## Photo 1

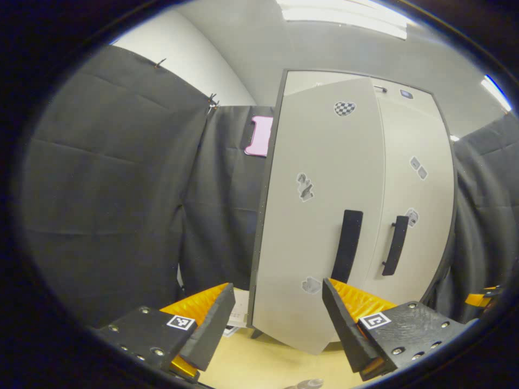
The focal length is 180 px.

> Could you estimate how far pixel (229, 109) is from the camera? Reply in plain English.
It's 113.8 centimeters away.
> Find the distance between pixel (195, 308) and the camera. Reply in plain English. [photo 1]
Roughly 9.1 centimeters.
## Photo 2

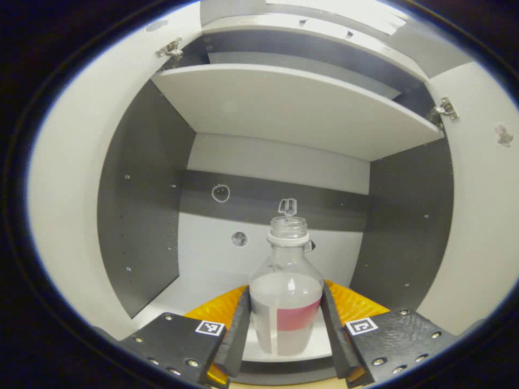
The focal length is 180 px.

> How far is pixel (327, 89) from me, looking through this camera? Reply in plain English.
Looks like 19.8 centimeters.
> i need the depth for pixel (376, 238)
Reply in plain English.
Maybe 36.1 centimeters.
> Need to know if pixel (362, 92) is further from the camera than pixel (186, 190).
No
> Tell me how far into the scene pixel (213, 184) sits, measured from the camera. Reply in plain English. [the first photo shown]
Pixel (213, 184) sits about 107.4 centimeters away.
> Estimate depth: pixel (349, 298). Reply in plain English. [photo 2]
Close to 9.3 centimeters.
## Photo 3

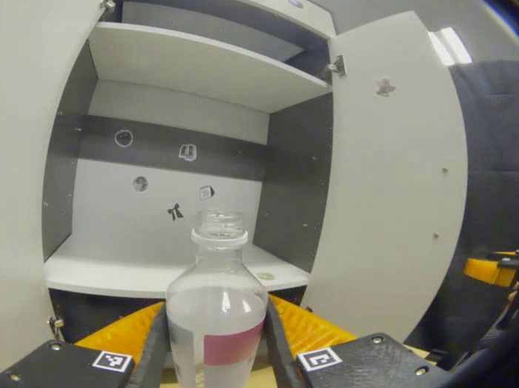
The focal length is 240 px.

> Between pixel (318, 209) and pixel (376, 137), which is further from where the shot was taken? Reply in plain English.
It's pixel (318, 209).
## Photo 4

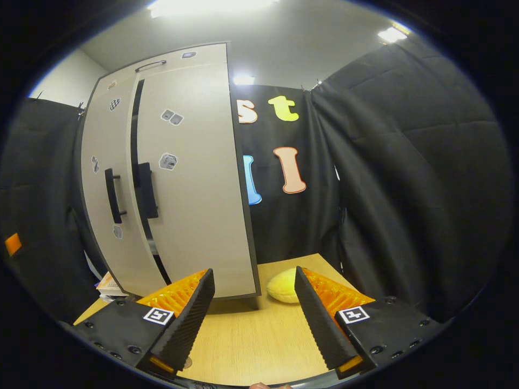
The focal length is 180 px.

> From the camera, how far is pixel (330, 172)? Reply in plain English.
Depth: 105.6 centimeters.
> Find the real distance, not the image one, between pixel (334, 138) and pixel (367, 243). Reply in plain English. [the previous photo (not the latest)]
24.8 centimeters or so.
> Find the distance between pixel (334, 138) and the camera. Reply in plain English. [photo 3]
Roughly 47.4 centimeters from the viewpoint.
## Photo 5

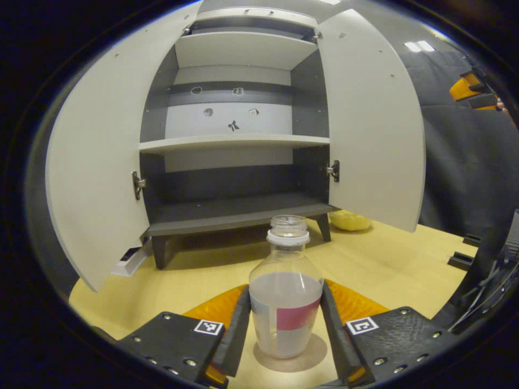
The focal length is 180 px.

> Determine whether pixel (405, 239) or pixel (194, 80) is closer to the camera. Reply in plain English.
That would be pixel (405, 239).
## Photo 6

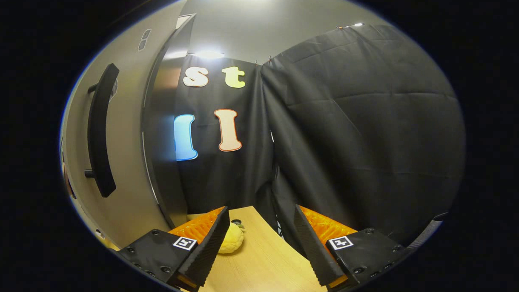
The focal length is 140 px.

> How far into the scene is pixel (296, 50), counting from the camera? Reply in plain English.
75.7 centimeters or so.
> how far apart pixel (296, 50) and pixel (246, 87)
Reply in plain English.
Close to 53.4 centimeters.
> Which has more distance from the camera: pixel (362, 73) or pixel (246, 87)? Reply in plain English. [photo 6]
Probably pixel (246, 87).
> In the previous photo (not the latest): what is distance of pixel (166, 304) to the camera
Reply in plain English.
Somewhere near 25.3 centimeters.
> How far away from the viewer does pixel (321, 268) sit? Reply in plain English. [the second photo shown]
About 40.8 centimeters from the camera.
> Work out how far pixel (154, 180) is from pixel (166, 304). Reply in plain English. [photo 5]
Looks like 36.3 centimeters.
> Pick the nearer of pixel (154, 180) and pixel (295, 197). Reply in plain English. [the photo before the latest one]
That would be pixel (154, 180).
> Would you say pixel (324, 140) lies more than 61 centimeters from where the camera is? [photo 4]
Yes
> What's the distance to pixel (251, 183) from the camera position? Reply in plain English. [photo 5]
Somewhere near 65.5 centimeters.
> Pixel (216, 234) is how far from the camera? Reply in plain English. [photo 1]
Roughly 104.3 centimeters from the viewpoint.
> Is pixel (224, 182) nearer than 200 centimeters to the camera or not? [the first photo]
Yes
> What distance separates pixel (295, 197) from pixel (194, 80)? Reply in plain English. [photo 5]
I'd say 68.5 centimeters.
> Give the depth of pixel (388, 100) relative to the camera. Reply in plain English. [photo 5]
Somewhere near 22.4 centimeters.
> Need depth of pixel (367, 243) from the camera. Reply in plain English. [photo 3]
About 37.8 centimeters from the camera.
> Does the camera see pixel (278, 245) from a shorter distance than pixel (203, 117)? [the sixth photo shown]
Yes
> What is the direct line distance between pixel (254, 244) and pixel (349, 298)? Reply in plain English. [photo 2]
My estimate is 32.9 centimeters.
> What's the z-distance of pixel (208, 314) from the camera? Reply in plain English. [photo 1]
Depth: 8.5 centimeters.
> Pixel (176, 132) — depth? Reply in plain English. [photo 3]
Maybe 55.8 centimeters.
